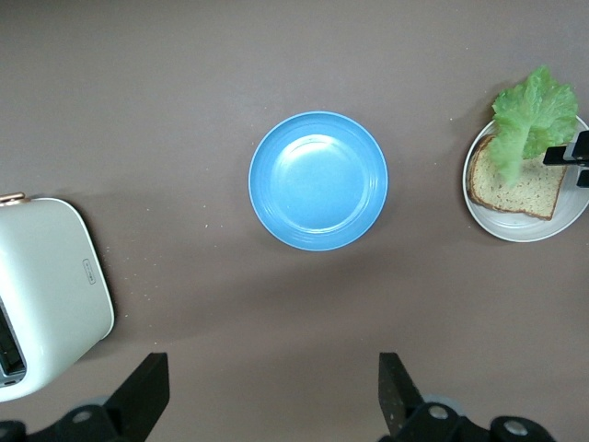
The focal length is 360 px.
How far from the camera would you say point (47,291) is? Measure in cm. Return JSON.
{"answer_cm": 42.3}

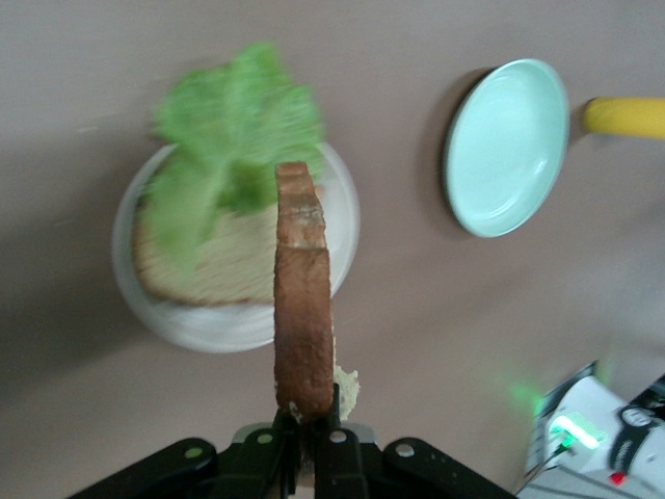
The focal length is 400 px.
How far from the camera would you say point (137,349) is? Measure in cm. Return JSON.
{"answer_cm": 33.6}

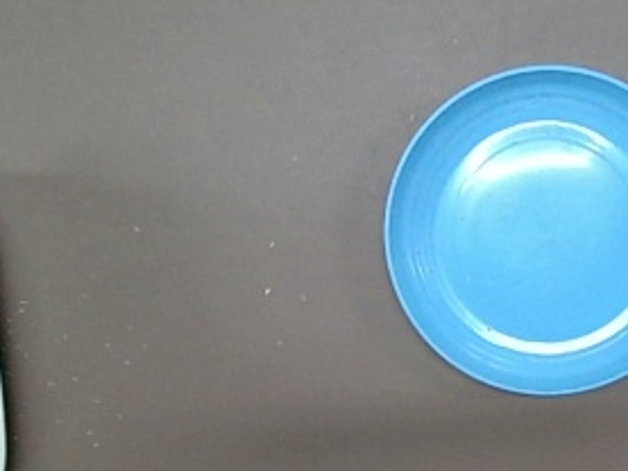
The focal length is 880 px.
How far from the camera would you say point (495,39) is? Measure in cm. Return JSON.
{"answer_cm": 54.4}

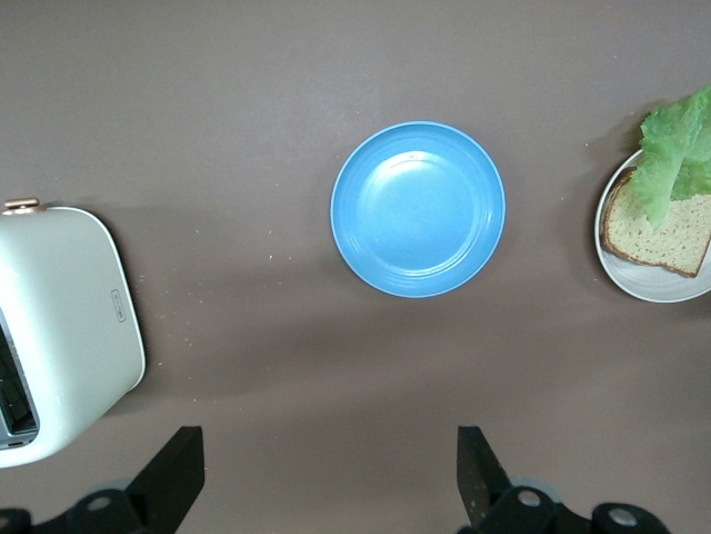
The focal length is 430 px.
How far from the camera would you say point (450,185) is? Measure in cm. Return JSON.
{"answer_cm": 49.7}

